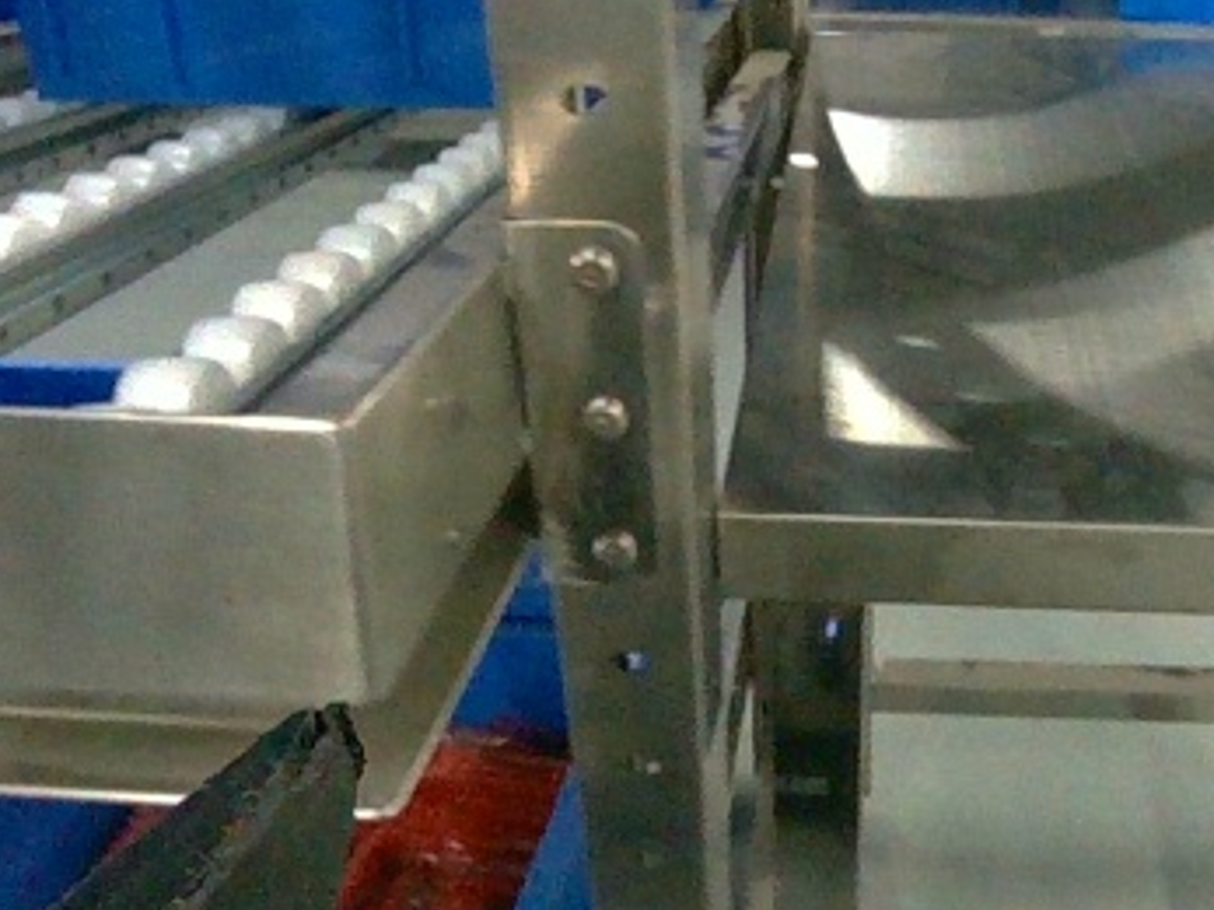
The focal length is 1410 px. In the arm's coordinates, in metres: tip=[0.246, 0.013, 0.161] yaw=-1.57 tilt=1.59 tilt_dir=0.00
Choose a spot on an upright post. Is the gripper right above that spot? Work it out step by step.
Upright post: pixel (582, 260)
Going straight down, the gripper lands: below the picture
Gap right in the picture ≈ -0.072 m
Gap up in the picture ≈ 0.302 m
Picture right, in the arm's axes = (cos(yaw), sin(yaw)) = (cos(-1.57), sin(-1.57)) = (0.001, -1.000)
Picture up, in the arm's axes = (-sin(yaw), cos(yaw)) = (1.000, 0.001)
Move = gap right × picture right + gap up × picture up = -0.072 × (0.001, -1.000) + 0.302 × (1.000, 0.001) = (0.302, 0.072) m
Target = tip + move = (0.246, 0.013) + (0.302, 0.072) = (0.548, 0.085) m
Distance to move = √(0.302² + 0.072²) = 0.310 m
Lined up (within 0.02 m)? 0.310 ≥ 0.02, so no
